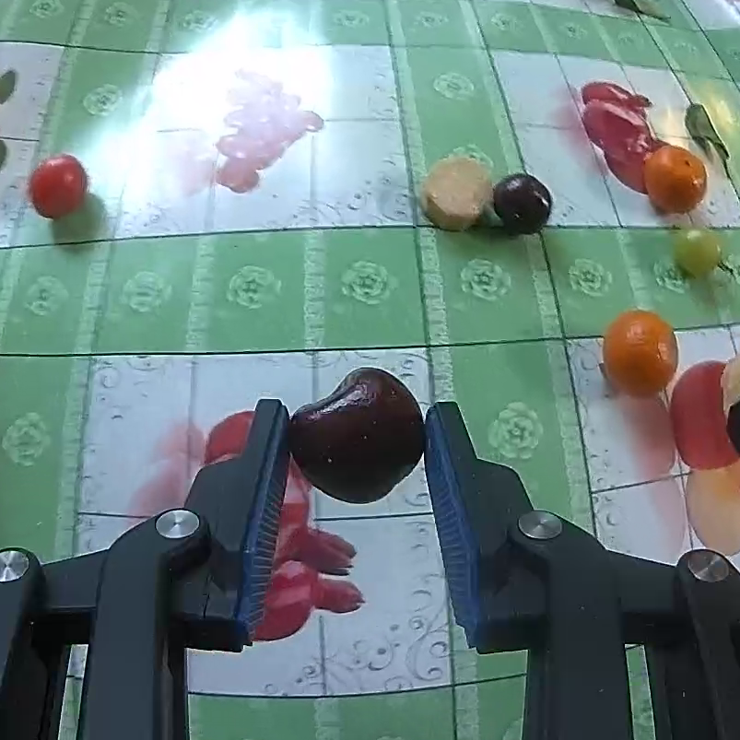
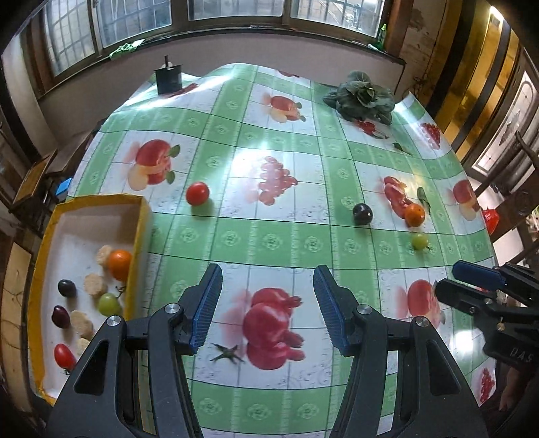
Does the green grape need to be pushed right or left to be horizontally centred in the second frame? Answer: left
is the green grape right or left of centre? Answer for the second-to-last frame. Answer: right
